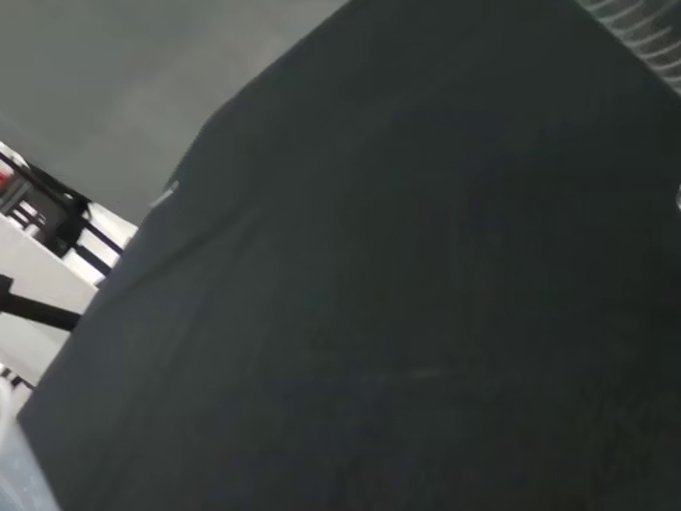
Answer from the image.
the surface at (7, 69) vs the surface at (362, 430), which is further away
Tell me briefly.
the surface at (7, 69)
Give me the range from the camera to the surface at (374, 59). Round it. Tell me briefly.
Maybe 64 centimetres.
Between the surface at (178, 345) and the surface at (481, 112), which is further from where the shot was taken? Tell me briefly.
The surface at (178, 345).
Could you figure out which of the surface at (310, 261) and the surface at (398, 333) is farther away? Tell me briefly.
The more distant is the surface at (310, 261).
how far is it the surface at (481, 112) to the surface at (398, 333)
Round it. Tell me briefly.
Around 14 centimetres, point to point.
